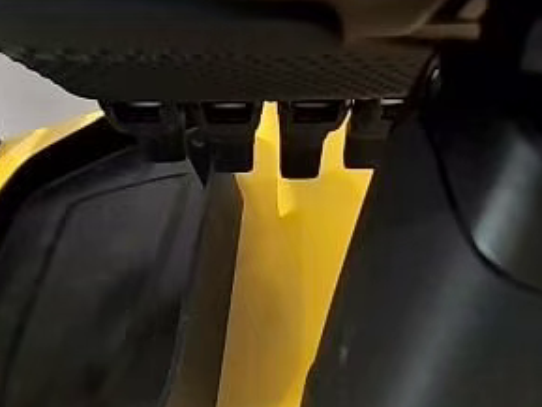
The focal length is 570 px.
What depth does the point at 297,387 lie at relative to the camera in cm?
18.2

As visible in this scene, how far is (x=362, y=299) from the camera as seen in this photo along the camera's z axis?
0.204ft

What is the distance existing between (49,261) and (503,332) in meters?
0.304

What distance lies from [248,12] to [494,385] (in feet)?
0.137

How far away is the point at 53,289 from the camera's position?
29.5cm

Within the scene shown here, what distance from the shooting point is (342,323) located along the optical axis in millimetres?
67

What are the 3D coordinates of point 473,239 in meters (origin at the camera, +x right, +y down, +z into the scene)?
(0.018, 0.003, 0.049)

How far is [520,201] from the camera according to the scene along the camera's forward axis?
0.047 meters

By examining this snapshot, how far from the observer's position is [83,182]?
378 millimetres

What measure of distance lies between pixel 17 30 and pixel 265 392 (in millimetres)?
150

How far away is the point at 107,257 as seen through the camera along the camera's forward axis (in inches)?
11.91

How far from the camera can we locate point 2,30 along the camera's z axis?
0.061 m

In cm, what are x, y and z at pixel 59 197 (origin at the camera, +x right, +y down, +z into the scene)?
(-13.7, -0.3, 37.3)

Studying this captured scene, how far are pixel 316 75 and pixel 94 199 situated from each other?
0.301m

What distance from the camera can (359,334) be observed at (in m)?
0.062

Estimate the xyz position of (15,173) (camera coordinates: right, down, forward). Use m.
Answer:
(-0.167, -0.019, 0.378)

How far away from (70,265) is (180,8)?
10.86 inches

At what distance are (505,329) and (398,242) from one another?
0.042 ft
